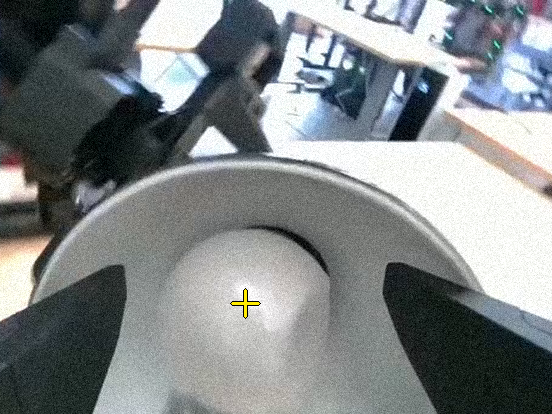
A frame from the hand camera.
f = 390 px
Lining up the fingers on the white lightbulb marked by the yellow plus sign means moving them 0.01 m left and 0.02 m down.
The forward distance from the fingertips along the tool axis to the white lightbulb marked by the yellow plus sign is 0.02 m.
